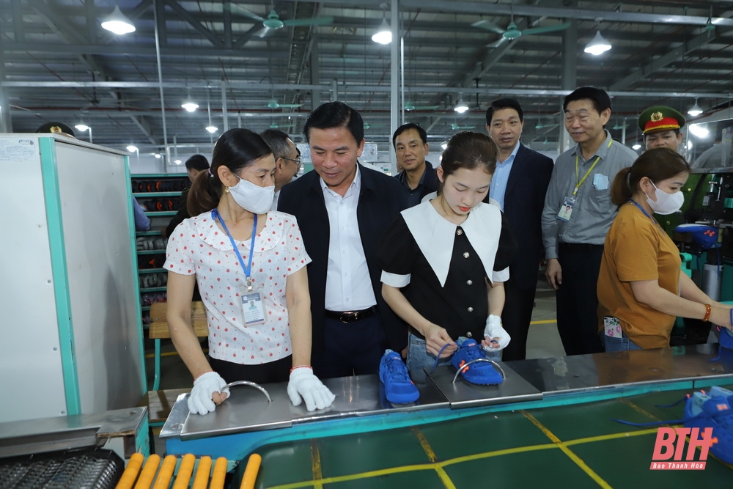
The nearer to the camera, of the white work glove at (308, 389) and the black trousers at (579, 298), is the white work glove.
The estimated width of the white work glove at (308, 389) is 0.11 metres.
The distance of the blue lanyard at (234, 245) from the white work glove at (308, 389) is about 0.44 metres.
